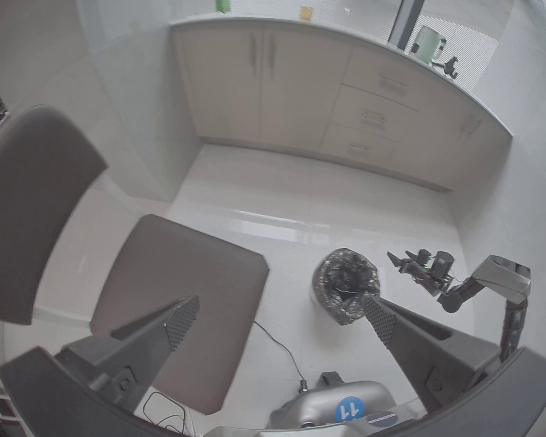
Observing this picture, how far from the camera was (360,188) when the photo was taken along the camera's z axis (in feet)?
3.565

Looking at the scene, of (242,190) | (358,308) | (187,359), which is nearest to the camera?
(187,359)

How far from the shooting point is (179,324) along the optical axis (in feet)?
0.246

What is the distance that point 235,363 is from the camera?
284 millimetres

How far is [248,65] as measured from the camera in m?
0.633

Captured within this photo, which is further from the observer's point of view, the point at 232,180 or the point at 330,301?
the point at 232,180

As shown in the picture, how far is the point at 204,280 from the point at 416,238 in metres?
1.230

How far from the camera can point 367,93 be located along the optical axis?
65.2 centimetres

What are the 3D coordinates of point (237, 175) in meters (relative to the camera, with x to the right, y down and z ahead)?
(-0.220, -0.265, 1.052)

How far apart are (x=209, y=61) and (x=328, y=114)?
0.647 m

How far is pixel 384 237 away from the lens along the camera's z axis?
927mm

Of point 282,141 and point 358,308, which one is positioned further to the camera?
point 282,141

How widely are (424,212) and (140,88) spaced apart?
1.783m

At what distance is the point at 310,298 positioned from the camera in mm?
759

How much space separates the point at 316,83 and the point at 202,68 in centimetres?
55.6

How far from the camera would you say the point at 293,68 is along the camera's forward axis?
626 millimetres

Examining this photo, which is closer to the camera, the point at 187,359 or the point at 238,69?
the point at 187,359

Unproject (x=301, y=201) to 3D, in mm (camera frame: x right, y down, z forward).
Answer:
(164, -99, 999)

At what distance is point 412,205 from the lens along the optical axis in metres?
1.062

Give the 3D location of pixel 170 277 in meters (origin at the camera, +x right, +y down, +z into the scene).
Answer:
(-0.219, 0.128, 0.338)

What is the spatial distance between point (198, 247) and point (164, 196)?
658mm

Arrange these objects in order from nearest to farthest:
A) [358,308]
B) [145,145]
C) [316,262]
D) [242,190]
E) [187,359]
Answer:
[187,359] < [358,308] < [145,145] < [316,262] < [242,190]

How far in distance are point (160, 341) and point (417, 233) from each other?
135.2cm
